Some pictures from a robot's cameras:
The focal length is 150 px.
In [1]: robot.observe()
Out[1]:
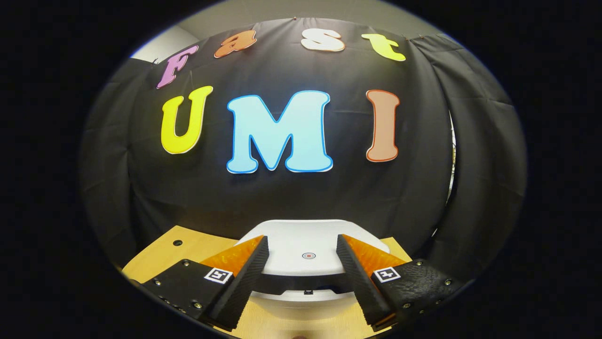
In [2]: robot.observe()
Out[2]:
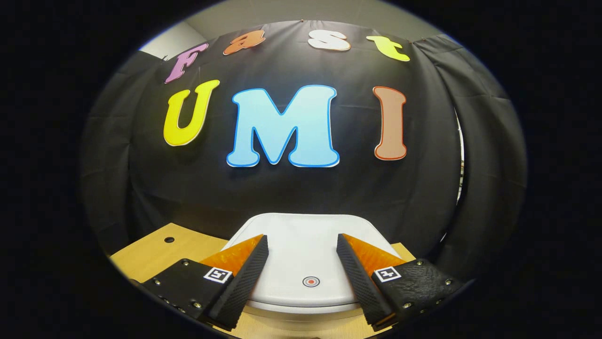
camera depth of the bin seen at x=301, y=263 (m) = 0.13
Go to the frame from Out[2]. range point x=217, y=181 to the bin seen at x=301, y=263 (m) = 0.43
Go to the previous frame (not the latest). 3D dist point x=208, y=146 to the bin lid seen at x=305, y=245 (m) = 0.48
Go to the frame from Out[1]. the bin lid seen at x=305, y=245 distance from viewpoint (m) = 0.18
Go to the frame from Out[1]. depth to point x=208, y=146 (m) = 0.44
